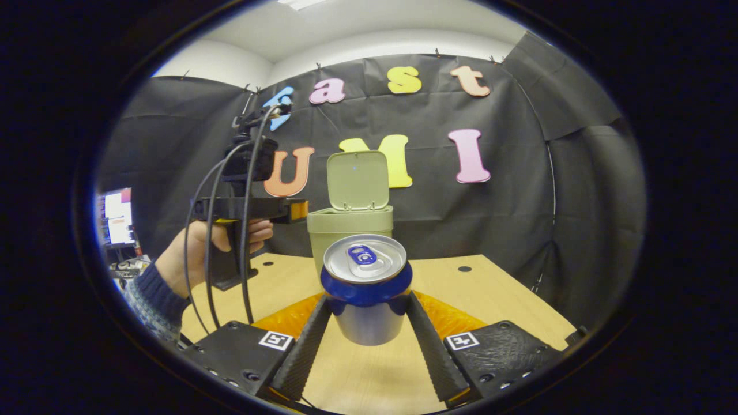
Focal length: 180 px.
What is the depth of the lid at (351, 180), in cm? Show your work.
True size: about 19.2 cm
Edges: (327, 182), (388, 179)
Apparent size = sqrt((388 - 327)^2 + (182 - 179)^2) = 61 px
Distance = focal length * true size / apparent size = 180 * 19.2 / 61 = 56.7 cm
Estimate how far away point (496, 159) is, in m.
0.68
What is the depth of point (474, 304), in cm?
38.7
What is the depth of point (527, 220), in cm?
65.8
